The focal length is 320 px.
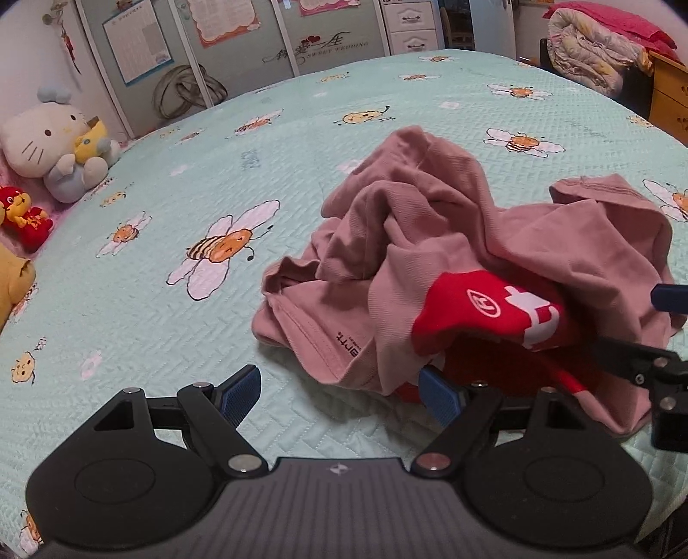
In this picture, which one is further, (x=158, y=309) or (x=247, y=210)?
(x=247, y=210)

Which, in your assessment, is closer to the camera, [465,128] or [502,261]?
[502,261]

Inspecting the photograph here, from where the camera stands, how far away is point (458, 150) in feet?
0.599

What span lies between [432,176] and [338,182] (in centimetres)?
28.8

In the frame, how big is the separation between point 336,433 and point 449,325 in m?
0.138

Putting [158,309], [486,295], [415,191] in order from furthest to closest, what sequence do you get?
1. [158,309]
2. [415,191]
3. [486,295]

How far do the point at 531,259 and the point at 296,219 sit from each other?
1.065 ft

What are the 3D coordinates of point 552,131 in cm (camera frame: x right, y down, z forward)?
(42.6, -31.5, 47.1)

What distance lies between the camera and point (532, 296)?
0.148 m

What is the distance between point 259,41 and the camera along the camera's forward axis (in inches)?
66.97

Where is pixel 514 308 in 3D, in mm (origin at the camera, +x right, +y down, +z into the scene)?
(87, 9, 141)

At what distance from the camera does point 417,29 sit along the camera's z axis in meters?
1.739

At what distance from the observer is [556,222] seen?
22.1 centimetres

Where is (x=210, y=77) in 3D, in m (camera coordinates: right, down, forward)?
(-0.937, -1.564, 1.825)

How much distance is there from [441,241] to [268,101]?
1.076 meters

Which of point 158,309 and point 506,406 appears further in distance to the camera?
point 158,309

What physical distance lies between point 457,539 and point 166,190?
0.783 metres

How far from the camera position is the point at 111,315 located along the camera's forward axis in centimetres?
38.4

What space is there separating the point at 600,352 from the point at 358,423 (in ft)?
0.595

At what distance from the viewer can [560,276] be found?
140 mm

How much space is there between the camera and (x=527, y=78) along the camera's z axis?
726 mm

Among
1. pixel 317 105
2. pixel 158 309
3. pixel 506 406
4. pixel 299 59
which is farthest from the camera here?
pixel 299 59

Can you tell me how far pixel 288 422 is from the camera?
236 millimetres
